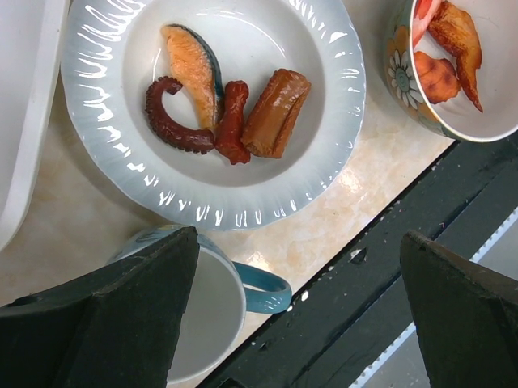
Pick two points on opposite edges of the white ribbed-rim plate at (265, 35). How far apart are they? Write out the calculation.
Real span ~ 20.3 cm
Edge pixels: (70, 114), (362, 114)
Span in the image = 362 - 70 = 292 px
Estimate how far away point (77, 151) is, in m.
0.250
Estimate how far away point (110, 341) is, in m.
0.081
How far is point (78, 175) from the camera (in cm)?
25.2
